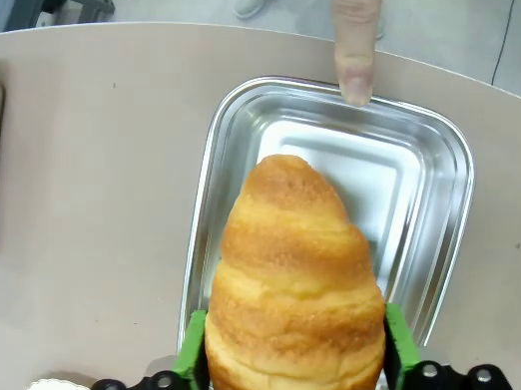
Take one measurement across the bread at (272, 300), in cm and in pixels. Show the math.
Real size ~ 5.6 cm
Edge pixels: (210, 300), (383, 300)
Size in pixels = 383 - 210 = 173 px
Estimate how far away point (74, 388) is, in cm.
26.0
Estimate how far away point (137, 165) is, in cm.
23.0
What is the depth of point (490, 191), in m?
0.202
